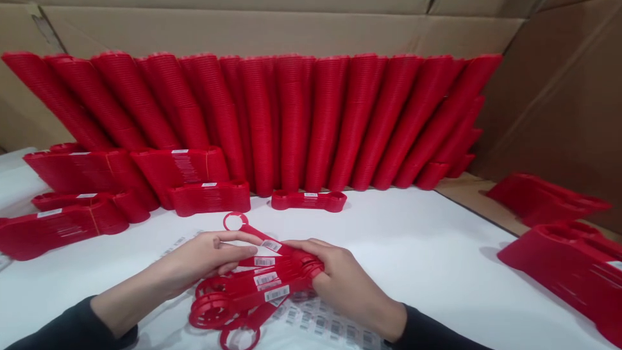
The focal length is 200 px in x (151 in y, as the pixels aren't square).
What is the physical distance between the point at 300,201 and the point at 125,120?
364 millimetres

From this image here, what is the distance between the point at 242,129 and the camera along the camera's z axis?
370mm

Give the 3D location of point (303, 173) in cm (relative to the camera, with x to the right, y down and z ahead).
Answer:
(-2.0, -0.3, 46.4)

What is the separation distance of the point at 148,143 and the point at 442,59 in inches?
20.72

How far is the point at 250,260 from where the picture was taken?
0.790 feet

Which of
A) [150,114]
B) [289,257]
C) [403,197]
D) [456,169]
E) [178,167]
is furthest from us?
[456,169]

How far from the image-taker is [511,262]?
34.6cm

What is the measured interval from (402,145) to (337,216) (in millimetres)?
245

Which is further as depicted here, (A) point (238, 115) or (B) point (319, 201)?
(B) point (319, 201)

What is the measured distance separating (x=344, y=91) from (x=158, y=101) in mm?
315

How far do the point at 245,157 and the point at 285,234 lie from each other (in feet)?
0.699

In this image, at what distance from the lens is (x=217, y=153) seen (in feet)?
1.114

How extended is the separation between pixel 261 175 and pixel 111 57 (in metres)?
0.327

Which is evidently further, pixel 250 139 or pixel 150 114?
pixel 250 139

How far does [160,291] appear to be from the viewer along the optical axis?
0.506ft

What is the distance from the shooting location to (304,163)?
44.9 centimetres

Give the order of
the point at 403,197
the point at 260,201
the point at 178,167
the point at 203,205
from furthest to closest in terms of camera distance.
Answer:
the point at 403,197, the point at 260,201, the point at 203,205, the point at 178,167

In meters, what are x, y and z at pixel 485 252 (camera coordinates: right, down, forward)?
(0.268, 0.164, 0.368)

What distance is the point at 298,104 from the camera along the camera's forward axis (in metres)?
0.359

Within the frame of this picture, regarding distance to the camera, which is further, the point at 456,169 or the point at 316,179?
the point at 456,169

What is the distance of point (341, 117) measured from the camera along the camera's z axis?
0.410 meters

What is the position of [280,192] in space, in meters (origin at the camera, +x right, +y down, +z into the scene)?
(-0.062, 0.048, 0.399)

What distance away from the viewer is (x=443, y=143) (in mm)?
485
